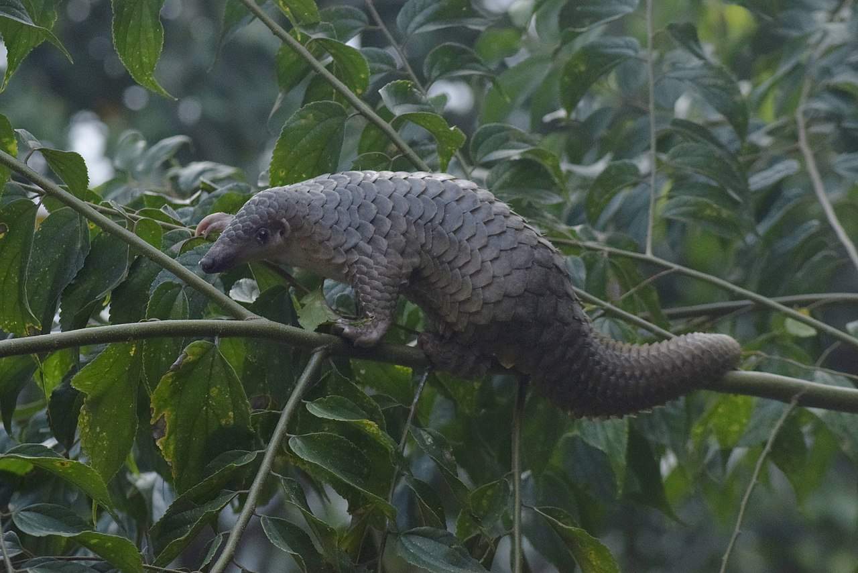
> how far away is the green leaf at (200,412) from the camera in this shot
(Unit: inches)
47.4 inches
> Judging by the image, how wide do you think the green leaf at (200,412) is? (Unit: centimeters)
8.2 centimeters
